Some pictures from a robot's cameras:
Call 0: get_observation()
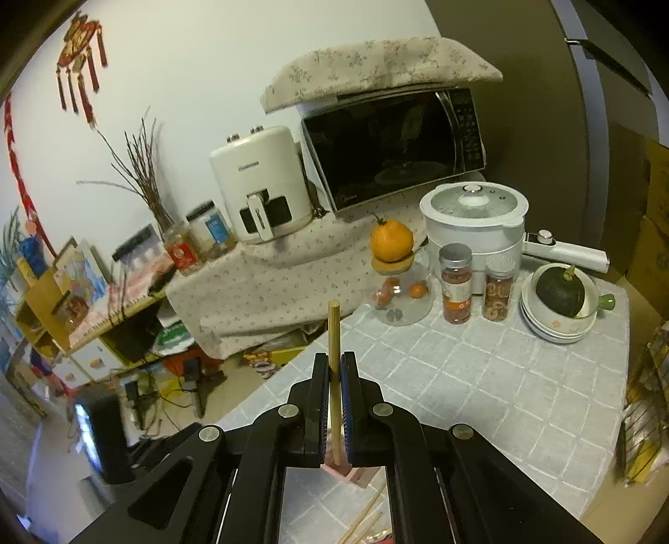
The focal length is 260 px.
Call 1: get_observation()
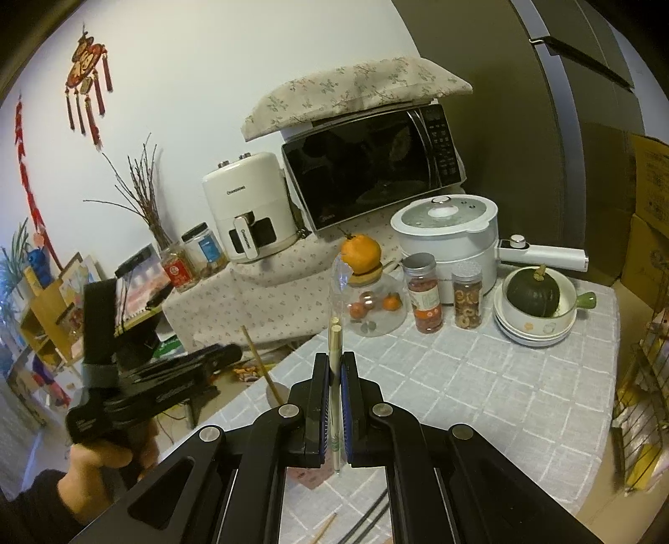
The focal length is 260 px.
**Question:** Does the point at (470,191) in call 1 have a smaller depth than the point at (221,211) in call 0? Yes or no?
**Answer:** No.

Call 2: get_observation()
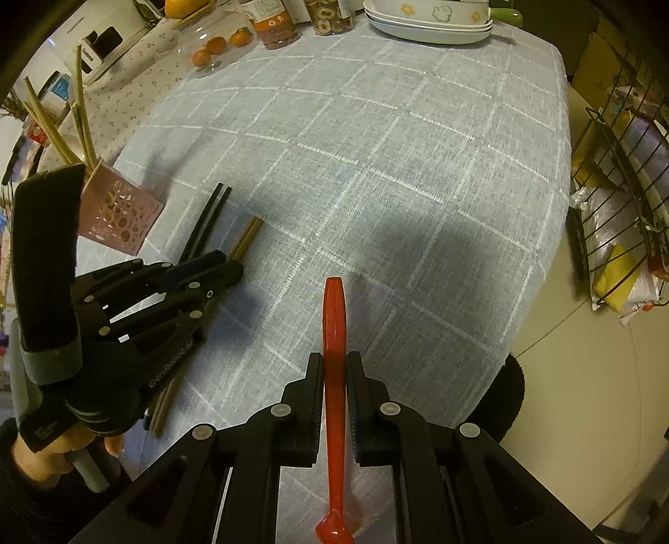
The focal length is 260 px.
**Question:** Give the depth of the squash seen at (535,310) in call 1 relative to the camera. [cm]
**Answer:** Roughly 31.3 centimetres.

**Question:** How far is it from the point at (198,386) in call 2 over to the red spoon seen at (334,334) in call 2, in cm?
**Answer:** Roughly 13.5 centimetres.

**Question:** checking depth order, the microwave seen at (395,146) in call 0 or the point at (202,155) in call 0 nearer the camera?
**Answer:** The microwave seen at (395,146) in call 0.

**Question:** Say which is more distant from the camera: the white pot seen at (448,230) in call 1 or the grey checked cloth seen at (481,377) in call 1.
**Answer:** The white pot.

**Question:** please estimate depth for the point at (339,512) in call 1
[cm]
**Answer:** Roughly 25.1 centimetres.

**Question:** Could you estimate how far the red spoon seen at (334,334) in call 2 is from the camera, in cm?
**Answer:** Roughly 11.9 centimetres.

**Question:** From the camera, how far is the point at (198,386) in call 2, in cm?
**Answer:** Roughly 17.6 centimetres.

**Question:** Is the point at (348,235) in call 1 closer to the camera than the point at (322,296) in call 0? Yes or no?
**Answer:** Yes.

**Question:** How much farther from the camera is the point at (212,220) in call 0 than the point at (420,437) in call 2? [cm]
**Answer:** 56.7 centimetres.

